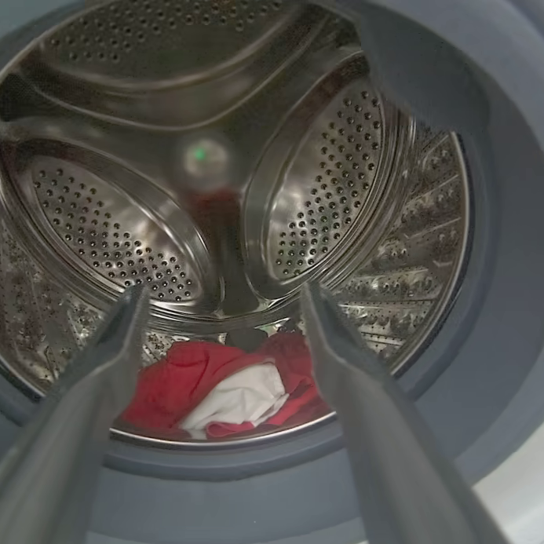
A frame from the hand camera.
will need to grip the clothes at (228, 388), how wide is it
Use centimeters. Best guess: 4.1 centimeters.
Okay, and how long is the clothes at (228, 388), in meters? That's around 0.098 meters.
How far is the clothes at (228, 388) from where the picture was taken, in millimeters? I'd estimate 350 millimeters.
